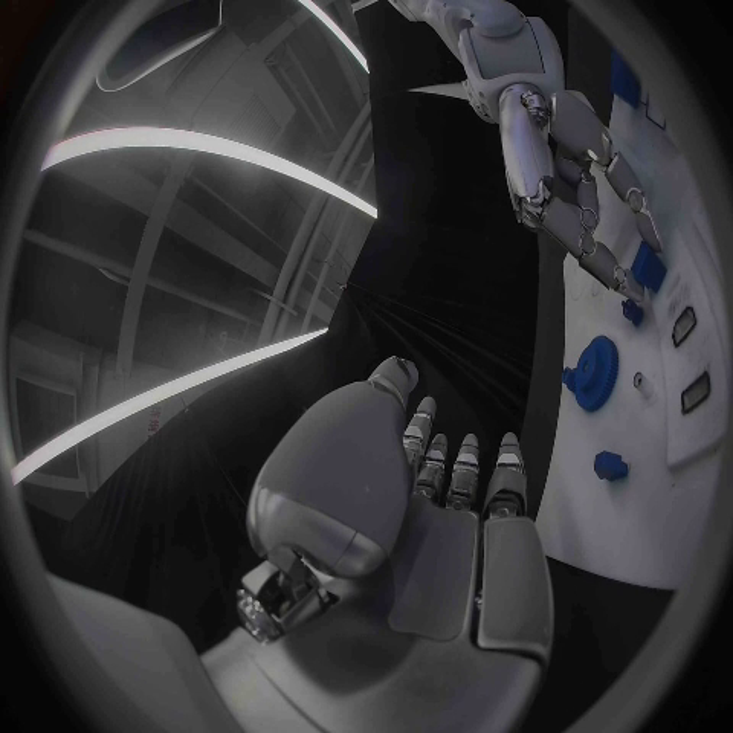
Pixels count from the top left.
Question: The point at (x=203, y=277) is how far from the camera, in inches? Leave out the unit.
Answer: 64.7

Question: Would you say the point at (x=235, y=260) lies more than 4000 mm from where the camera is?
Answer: no

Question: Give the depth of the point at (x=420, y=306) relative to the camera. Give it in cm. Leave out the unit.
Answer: 118.9

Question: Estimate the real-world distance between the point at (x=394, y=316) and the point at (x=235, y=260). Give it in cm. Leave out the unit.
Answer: 177.3

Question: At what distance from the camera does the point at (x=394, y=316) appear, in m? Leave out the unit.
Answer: 1.243

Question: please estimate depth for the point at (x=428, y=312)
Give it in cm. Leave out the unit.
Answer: 115.6

